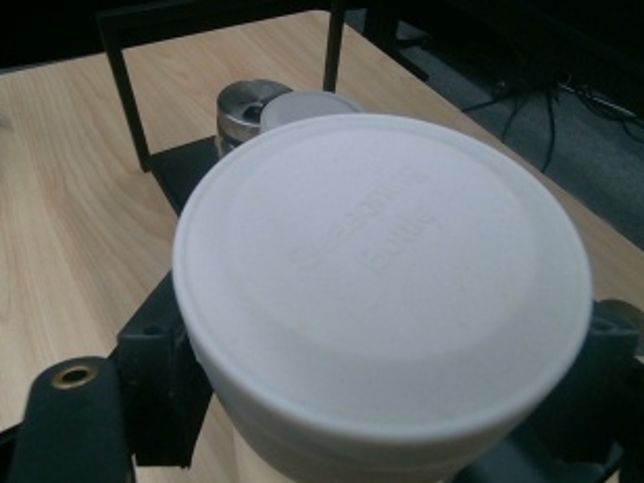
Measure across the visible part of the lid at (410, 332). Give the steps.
True span ≈ 6.3 cm
Endpoints: (261, 136), (495, 444)
Span in pixels = √((495 - 261)² + (444 - 136)²) = 387 px
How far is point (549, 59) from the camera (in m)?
0.250
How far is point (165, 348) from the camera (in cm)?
7.0
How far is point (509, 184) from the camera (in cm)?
7.8
